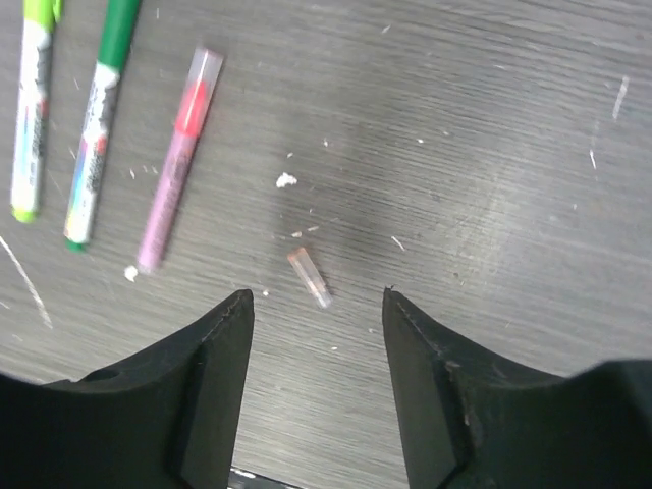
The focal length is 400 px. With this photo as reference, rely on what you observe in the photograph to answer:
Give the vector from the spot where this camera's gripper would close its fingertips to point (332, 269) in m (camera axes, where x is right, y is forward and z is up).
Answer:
(0.009, 0.062, 0.007)

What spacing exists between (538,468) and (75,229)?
0.234 meters

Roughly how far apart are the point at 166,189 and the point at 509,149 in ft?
0.544

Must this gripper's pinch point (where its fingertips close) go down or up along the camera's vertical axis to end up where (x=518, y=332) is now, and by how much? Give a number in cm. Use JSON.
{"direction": "down", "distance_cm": 2.6}

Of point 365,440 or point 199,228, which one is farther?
point 365,440

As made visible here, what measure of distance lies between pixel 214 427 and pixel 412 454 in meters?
0.051

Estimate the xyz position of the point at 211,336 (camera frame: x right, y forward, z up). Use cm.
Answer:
(-2.7, 9.8, -2.1)

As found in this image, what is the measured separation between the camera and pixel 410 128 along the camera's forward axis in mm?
186

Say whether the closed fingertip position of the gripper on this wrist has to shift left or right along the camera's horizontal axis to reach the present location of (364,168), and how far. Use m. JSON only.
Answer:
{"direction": "right", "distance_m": 0.023}

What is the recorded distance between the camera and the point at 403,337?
11.2 centimetres

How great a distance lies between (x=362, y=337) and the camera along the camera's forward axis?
22.1 cm

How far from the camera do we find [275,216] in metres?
0.207

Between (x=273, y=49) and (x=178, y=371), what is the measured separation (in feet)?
0.517

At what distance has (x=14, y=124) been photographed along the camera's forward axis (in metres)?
0.211

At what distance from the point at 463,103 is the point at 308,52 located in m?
0.074

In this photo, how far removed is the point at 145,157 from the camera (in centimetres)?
20.7

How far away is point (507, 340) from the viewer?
0.210 m

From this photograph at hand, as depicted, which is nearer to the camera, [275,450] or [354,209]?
[354,209]

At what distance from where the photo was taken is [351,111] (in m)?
0.187

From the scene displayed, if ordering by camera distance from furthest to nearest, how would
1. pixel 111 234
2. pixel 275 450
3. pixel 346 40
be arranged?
pixel 275 450
pixel 111 234
pixel 346 40

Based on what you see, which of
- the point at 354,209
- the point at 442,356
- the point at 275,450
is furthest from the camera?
the point at 275,450

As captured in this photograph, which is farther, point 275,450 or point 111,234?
point 275,450

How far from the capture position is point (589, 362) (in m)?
0.207

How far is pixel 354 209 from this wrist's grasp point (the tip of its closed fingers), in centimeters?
6.6

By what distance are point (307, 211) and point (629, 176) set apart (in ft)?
0.489

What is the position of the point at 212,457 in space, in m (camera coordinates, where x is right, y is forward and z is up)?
(-0.026, 0.096, -0.050)

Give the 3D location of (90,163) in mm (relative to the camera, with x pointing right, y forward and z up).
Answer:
(-118, 203, 44)
